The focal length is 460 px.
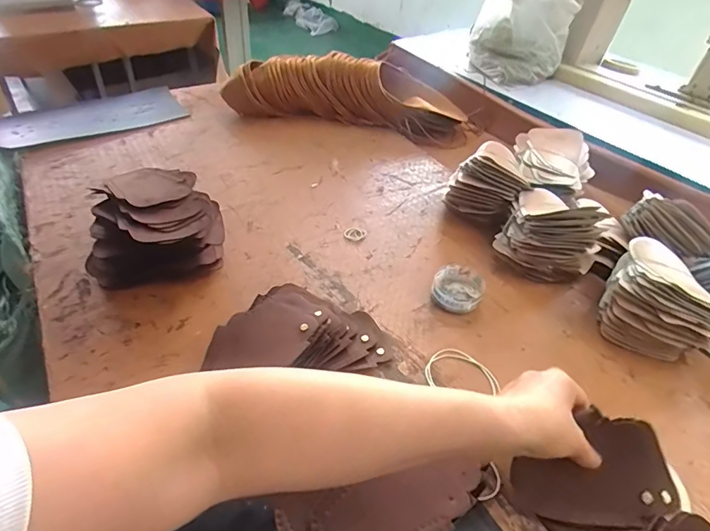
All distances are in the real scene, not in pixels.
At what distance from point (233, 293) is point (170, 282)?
8.3 cm

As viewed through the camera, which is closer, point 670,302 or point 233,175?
point 670,302

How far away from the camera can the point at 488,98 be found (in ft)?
3.353

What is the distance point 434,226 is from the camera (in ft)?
2.387

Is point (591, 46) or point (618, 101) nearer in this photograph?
point (618, 101)

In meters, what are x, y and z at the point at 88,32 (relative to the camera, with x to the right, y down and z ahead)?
(-0.792, -0.694, 1.309)

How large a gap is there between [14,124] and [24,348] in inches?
19.30

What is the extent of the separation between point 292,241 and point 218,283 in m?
0.131

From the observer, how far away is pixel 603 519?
16.59 inches

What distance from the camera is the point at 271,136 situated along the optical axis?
3.017ft

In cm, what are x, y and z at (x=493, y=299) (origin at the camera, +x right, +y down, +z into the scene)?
(18.0, 4.4, 61.5)

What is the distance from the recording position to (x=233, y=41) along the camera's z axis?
1.959 m

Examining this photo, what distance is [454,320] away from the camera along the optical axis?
1.939ft

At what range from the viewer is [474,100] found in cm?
102.8

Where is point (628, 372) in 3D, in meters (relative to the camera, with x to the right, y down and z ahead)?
(0.315, 0.123, 0.552)

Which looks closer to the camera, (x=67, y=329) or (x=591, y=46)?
(x=67, y=329)

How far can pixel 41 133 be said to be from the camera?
855 mm

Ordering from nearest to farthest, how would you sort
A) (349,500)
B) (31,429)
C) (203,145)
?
(31,429), (349,500), (203,145)

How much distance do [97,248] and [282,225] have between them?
0.842ft

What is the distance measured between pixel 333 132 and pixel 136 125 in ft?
1.345

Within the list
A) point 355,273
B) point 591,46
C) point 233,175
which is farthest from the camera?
point 591,46

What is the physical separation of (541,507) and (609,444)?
90 mm

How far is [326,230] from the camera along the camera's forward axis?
0.699m
